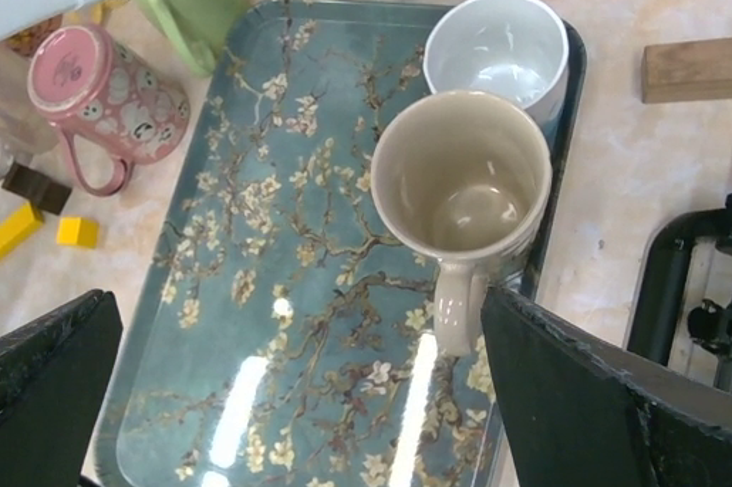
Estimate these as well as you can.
Query: Could you say which is larger in real life, the pink mug at pixel <104, 84> or the wooden block at pixel <697, 68>?
Result: the pink mug
Query: In screen terms, is the upright beige mug at pixel <461, 176> up or down from the white mug at pixel <498, 48>?
Result: down
Query: To move the upright beige mug at pixel <461, 176> onto the spot where the wooden block at pixel <697, 68> is, which way and how far in camera left/right, up/down and forward/back?
Result: right: 0.147 m, up: 0.069 m and back: 0.032 m
Query: Getting the white mug at pixel <498, 48> to the flowered tray at pixel <282, 298> means moving it which way on screen, right or left?
Result: left
Query: To bring the flowered tray at pixel <282, 298> over to the pink mug at pixel <104, 84>, does the robot need to move it down or up in the image?
Result: up
Query: right or left: where does the white mug at pixel <498, 48> have to go to get to the pink mug at pixel <104, 84>?
Result: left
